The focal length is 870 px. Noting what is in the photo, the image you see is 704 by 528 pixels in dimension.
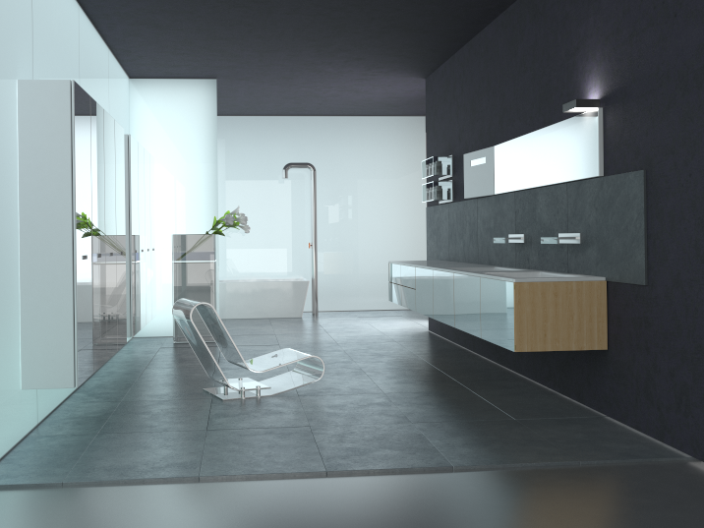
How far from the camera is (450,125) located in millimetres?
11570

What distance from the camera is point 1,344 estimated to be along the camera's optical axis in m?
5.69

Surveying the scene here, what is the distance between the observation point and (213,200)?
12.7m

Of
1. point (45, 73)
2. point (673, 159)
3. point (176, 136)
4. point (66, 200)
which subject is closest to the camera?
point (673, 159)

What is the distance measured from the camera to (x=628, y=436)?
6203mm

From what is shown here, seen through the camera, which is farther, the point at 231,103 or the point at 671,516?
the point at 231,103

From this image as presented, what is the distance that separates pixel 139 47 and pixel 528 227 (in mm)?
5324

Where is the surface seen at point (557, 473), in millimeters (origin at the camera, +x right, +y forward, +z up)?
(1236, 5313, -1257)

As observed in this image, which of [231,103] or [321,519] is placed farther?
[231,103]

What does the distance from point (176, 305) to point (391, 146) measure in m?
9.64

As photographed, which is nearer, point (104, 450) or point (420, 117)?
point (104, 450)

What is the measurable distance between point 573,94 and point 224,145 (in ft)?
33.3

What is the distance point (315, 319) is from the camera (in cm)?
1531

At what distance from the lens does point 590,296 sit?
22.1 feet

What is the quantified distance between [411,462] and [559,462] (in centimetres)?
92

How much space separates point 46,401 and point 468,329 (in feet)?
12.1

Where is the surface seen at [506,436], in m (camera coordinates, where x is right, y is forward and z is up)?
(1.09, 6.22, -1.21)

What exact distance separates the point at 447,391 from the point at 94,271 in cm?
330

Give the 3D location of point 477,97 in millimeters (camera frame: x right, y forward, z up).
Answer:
(1477, 10273, 1961)

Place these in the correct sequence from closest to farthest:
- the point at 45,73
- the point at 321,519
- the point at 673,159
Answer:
the point at 321,519, the point at 673,159, the point at 45,73

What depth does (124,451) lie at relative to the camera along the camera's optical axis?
19.1 feet

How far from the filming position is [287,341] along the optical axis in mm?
11982

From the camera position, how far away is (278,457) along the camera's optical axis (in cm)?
565
